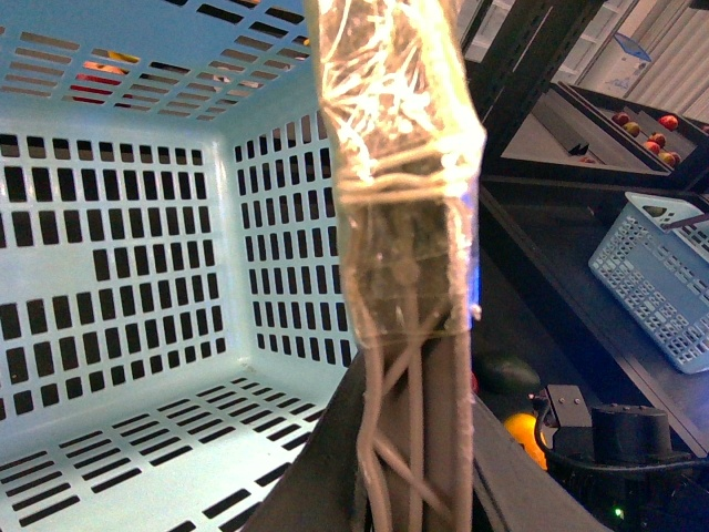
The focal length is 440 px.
| camera-nearest of the spot at (532, 20) and the spot at (233, 75) | the spot at (233, 75) |
| the spot at (135, 401) depth | 307 millimeters |
| the spot at (143, 62) depth value | 216 millimeters |
| dist the spot at (135, 401) to the spot at (233, 75) | 226 millimeters |
| the spot at (532, 20) ↔ the spot at (143, 62) distance | 914 millimeters |
